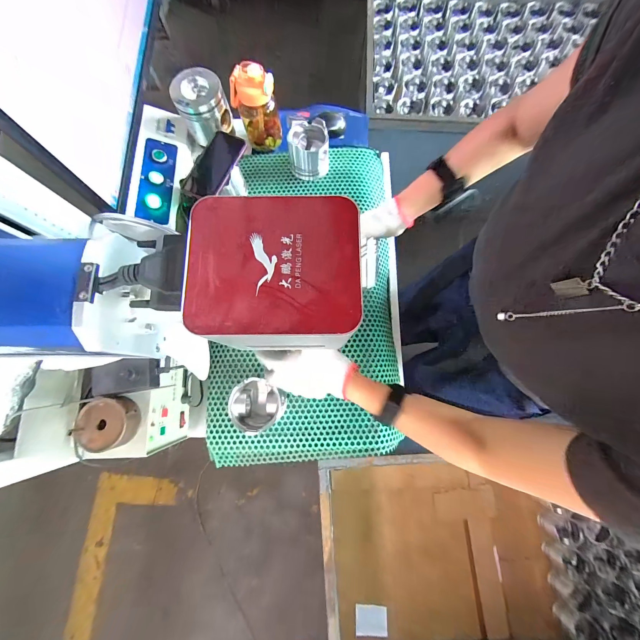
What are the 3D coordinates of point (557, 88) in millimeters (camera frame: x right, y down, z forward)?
(266, -259, 304)

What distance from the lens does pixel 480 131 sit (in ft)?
1.213

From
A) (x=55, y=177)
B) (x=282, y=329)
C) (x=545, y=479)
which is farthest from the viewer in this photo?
(x=55, y=177)

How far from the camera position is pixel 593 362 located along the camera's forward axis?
0.202 metres

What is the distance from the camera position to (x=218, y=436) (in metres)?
0.536

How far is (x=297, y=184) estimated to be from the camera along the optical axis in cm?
66.4

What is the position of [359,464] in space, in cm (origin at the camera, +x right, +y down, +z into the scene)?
(8.6, 31.6, 59.6)

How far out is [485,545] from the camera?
106.0cm

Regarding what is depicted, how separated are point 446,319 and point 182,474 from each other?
1.351 m

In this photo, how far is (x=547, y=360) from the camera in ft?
0.766

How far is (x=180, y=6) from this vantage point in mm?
1833

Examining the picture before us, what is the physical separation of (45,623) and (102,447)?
1480 millimetres

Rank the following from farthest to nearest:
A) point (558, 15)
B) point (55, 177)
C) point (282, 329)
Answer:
1. point (558, 15)
2. point (55, 177)
3. point (282, 329)

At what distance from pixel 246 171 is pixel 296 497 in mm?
1311

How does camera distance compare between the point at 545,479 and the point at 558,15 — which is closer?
the point at 545,479

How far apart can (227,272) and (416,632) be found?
1.400 metres

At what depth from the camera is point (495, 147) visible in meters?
0.372

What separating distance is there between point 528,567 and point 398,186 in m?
1.516

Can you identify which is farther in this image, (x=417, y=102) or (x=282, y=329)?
(x=417, y=102)

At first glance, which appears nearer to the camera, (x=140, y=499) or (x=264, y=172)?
(x=264, y=172)

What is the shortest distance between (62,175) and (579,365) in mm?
544

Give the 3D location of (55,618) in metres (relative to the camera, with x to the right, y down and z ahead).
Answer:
(-1.072, 1.210, 1.100)

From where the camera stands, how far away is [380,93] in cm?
100.6
